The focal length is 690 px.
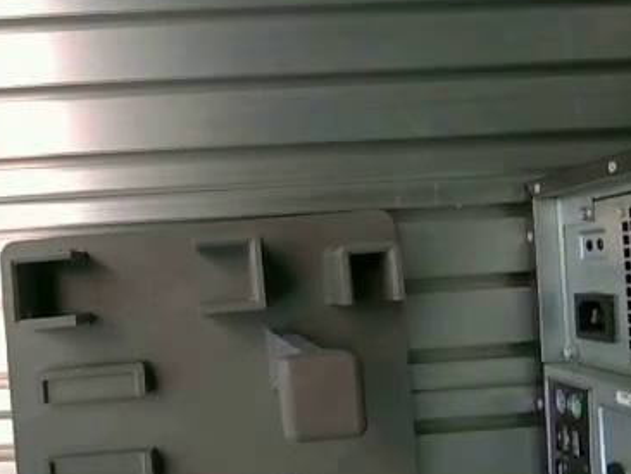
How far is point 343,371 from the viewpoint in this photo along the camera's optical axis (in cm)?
23.7

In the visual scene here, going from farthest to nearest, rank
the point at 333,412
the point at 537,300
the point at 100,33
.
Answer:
the point at 537,300 → the point at 100,33 → the point at 333,412

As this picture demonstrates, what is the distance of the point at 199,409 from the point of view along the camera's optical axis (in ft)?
1.189

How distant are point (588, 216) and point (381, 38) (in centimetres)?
14.7

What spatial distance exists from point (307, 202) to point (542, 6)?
0.580ft

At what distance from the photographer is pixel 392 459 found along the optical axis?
378 millimetres

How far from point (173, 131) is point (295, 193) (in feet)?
0.251

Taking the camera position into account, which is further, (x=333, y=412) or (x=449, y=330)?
(x=449, y=330)

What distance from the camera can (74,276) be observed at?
0.358m

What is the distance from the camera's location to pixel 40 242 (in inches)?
13.82

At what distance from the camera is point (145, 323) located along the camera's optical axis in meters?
0.361

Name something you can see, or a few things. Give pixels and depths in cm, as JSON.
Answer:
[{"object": "ribbed metal table", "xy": [195, 45], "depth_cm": 38.3}, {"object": "plate", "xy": [195, 357], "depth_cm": 36.4}]

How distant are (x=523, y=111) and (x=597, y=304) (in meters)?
0.117

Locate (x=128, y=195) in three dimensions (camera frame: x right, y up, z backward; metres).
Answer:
(-0.104, 0.023, -0.371)

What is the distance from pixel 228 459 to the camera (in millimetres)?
363

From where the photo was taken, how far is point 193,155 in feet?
1.242

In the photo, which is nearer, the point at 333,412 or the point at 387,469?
the point at 333,412

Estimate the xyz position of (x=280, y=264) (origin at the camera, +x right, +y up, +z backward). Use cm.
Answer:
(-2.0, -1.5, -37.5)
